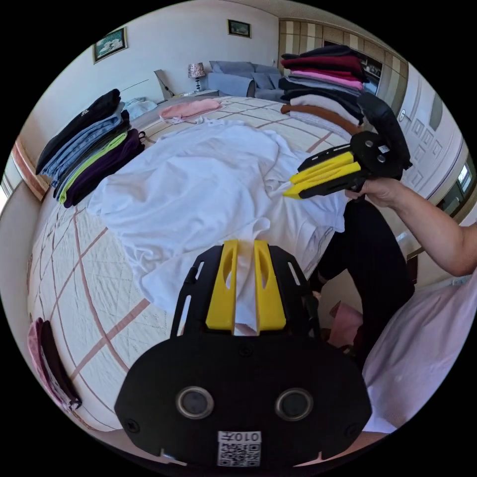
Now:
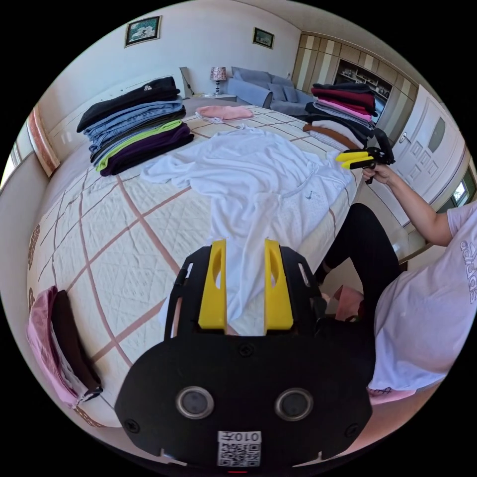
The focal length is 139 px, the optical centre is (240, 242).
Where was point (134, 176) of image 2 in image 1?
[84, 208]
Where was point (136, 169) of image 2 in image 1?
[89, 196]
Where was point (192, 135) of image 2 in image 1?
[142, 145]
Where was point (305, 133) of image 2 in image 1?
[284, 115]
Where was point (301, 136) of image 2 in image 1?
[277, 119]
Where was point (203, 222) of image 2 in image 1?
[116, 265]
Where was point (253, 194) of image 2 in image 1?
[172, 217]
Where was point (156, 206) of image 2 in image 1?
[90, 245]
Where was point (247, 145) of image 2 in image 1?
[194, 144]
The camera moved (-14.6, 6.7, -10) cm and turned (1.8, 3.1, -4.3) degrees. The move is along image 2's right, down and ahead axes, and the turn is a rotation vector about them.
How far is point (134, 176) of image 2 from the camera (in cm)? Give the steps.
Same point in image 1: (84, 208)
Lens distortion: too large to triangulate
Depth by eye ≈ 32.5 cm
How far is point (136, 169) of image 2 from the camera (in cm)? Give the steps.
Same point in image 1: (89, 196)
Lens distortion: too large to triangulate
Depth by eye ≈ 34.6 cm
